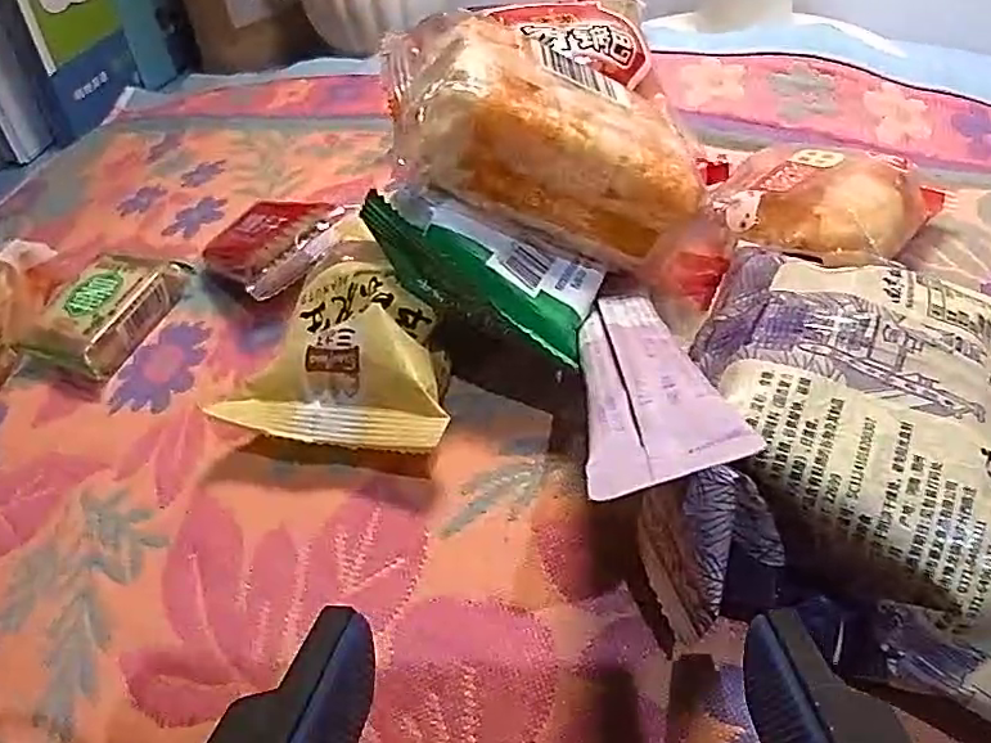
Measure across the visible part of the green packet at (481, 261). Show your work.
Real size ≈ 2.4 cm
Opposite edges: (459, 312), (498, 224)
Size in pixels = sqrt((498 - 459)^2 + (312 - 224)^2) = 96 px
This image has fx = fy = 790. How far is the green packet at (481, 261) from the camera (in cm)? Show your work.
Depth = focal length * real size / size in pixels = 790 * 2.4 / 96 = 19.8 cm
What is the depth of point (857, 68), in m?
0.276
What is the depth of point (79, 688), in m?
0.158
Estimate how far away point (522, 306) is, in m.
0.187
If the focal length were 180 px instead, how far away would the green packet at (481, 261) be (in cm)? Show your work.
Depth = focal length * real size / size in pixels = 180 * 2.4 / 96 = 4.5 cm
